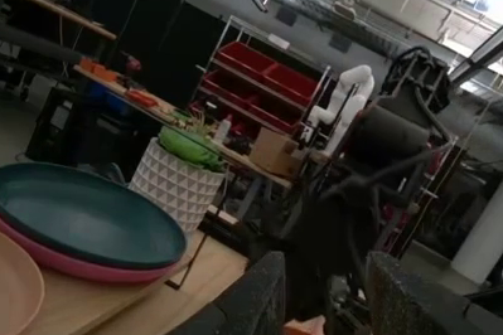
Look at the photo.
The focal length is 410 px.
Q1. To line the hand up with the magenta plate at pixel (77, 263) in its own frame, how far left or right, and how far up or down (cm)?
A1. 19.6 cm left; 11.4 cm down

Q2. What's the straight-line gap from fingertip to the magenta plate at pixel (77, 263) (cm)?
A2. 31.0 cm

